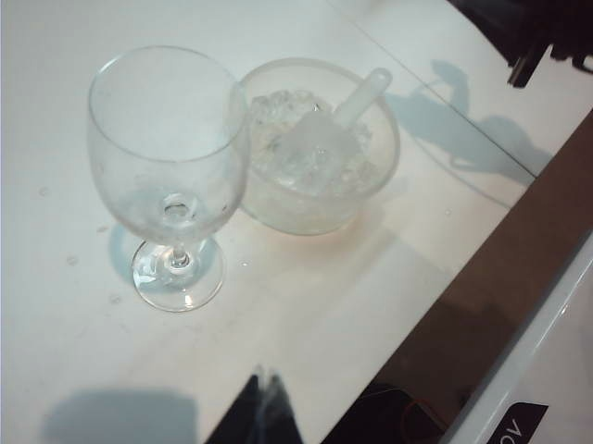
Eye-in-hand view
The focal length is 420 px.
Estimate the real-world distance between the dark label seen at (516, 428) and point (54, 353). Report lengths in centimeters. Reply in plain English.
The straight-line distance between the dark label seen at (516, 428) and point (54, 353) is 38.5cm.

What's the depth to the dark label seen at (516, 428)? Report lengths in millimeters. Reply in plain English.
Along the camera's viewing axis, the dark label seen at (516, 428) is 375mm out.

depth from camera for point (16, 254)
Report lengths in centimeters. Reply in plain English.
From where the picture was taken, point (16, 254) is about 32.7cm away.

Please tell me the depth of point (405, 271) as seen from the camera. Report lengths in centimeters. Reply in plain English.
In this image, the depth of point (405, 271) is roughly 39.7cm.

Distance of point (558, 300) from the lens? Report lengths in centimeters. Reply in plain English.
Point (558, 300) sits 44.9cm from the camera.

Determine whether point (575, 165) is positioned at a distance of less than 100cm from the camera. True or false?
false

